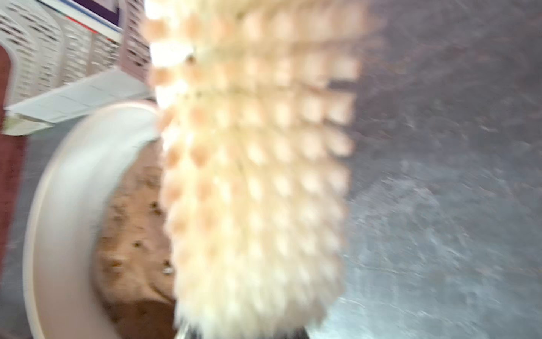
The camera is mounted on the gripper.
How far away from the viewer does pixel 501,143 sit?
It's about 257 millimetres away.
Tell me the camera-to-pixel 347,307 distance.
Looks like 281 millimetres.
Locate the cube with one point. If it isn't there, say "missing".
missing
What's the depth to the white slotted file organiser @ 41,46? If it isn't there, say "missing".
It's roughly 447 millimetres from the lens.
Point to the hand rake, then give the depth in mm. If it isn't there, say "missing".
missing
